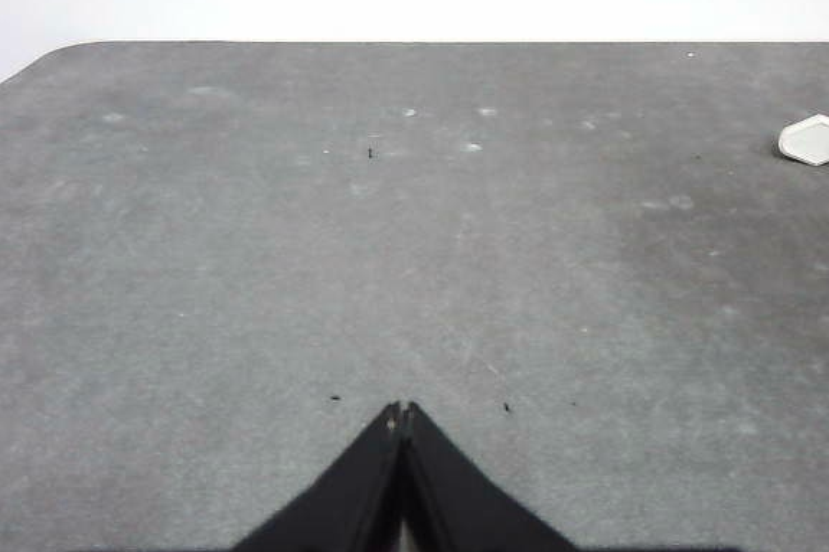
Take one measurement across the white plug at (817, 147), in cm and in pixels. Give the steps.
True span: about 3.5 cm
Edge pixels: (805, 118), (824, 165)
Apparent span = sqrt((824 - 805)^2 + (165 - 118)^2) = 51 px
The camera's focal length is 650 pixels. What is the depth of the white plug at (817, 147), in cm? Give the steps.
Distance = focal length * true span / apparent span = 650 * 3.5 / 51 = 44.6 cm
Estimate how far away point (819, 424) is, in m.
0.264
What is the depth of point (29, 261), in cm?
35.9
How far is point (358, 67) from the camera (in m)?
0.622
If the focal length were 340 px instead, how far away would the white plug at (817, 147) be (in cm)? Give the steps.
Distance = focal length * true span / apparent span = 340 * 3.5 / 51 = 23.3 cm
